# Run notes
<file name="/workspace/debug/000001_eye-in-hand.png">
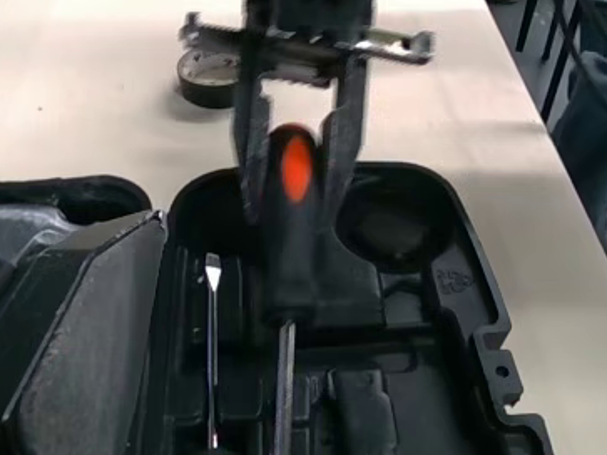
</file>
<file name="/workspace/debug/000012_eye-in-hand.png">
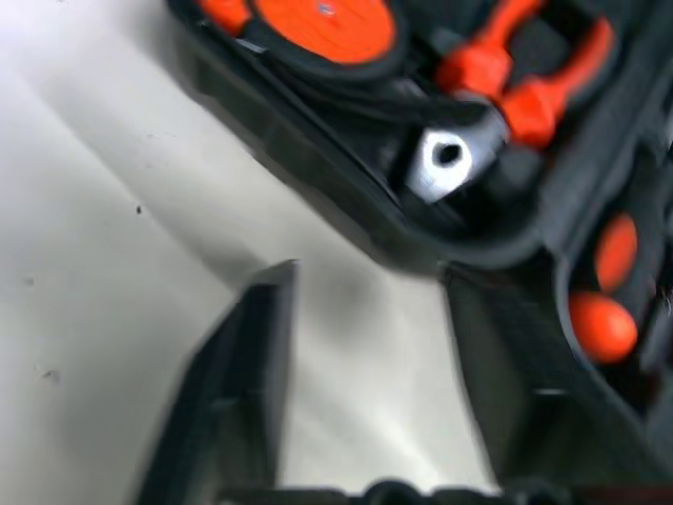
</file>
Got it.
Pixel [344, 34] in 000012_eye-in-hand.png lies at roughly 0.129 m from the camera.
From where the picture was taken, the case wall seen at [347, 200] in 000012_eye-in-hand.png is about 0.124 m away.
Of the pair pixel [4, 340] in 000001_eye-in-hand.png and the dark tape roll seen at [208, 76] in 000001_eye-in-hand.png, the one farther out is the dark tape roll seen at [208, 76] in 000001_eye-in-hand.png.
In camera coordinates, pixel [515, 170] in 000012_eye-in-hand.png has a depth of 0.132 m.
